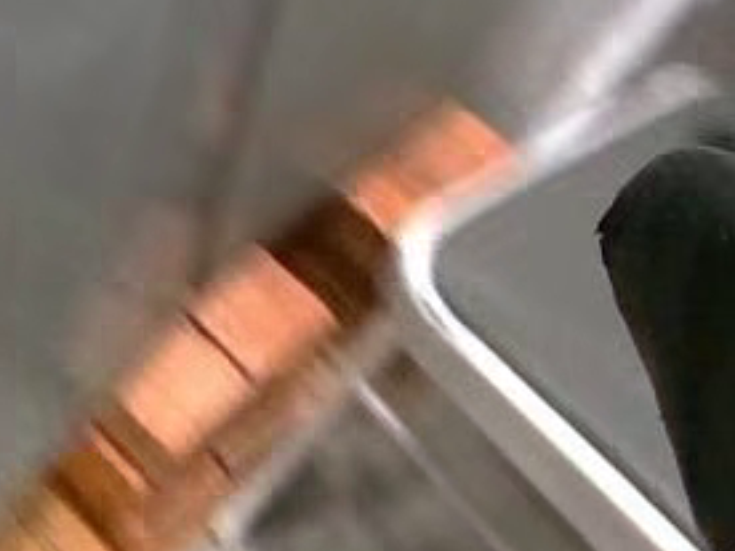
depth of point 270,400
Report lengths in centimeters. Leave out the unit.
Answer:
83
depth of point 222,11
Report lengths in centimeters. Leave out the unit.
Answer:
54
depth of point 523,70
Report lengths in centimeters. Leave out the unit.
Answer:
106
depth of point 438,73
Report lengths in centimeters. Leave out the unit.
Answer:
88
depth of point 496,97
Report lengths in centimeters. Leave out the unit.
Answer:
103
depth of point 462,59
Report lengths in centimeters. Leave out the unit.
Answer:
91
